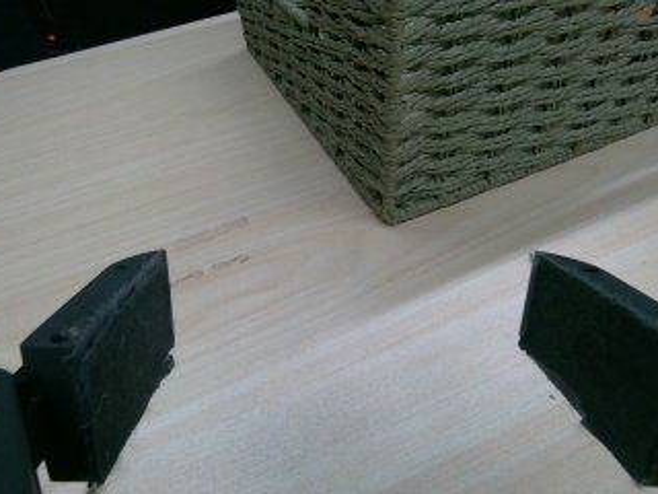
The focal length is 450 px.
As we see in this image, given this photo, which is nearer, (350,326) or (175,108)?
(350,326)

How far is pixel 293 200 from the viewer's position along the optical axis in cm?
24.9

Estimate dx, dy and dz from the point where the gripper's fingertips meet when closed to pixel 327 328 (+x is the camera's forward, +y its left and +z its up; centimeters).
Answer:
(7.7, 0.5, -2.7)

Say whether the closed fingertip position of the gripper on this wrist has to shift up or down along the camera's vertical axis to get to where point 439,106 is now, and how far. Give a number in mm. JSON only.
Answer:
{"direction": "up", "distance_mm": 69}

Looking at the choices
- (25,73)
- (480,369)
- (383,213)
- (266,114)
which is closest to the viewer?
(480,369)

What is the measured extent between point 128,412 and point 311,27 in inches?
8.66

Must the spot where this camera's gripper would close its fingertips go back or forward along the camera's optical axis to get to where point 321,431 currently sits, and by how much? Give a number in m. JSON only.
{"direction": "forward", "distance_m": 0.048}

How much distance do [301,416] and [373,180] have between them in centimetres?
11.7

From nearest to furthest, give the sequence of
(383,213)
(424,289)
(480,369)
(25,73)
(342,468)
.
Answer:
1. (342,468)
2. (480,369)
3. (424,289)
4. (383,213)
5. (25,73)

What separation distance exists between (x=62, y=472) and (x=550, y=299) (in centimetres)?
9.2

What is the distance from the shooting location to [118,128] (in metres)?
0.318

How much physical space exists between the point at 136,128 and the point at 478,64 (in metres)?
0.237

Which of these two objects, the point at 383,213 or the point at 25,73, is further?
the point at 25,73

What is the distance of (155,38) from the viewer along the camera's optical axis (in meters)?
0.427

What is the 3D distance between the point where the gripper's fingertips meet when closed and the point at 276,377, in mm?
81

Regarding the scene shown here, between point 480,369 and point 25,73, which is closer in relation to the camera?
point 480,369

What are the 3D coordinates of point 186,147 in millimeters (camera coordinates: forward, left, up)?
(294, 96, 67)

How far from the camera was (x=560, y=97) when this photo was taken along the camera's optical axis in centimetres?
22.1

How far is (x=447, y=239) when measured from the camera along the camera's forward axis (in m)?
0.221

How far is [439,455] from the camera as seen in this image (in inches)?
6.05

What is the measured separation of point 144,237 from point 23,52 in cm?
107.1

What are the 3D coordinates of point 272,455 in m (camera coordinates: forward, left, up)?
(0.157, 0.020, -0.074)

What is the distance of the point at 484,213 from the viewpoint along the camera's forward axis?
23.2cm

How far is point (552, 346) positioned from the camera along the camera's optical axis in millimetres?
90

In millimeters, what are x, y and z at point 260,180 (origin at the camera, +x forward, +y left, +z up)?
(263, 41, 40)

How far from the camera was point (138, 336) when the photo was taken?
83 mm

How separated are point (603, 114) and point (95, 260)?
27.9 cm
